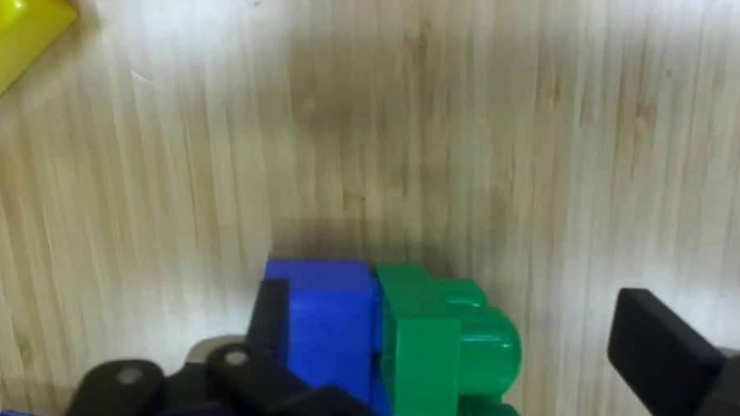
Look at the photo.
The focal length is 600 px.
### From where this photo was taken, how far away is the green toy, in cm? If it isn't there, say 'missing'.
16.8

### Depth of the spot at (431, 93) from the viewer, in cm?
20.9

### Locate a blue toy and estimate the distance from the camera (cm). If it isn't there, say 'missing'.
(330, 319), 17.7cm

